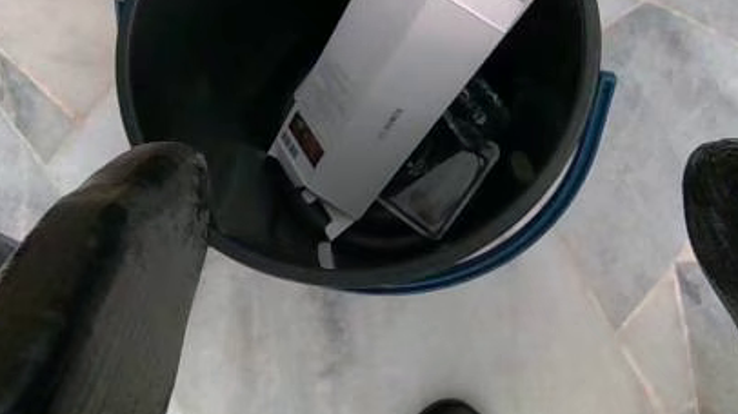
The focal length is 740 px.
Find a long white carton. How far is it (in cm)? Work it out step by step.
Location: (398, 77)
Edge pixels: (344, 11), (454, 98)
Size in the image = √((454 − 344)² + (98 − 11)²) = 140 px
Actual size ≈ 10.4 cm
Distance from the camera = focal length × actual size / size in the image = 740 × 10.4 / 140 = 55.0 cm
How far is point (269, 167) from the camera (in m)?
0.677
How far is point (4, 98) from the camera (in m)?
0.789
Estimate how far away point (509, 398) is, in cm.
65.0
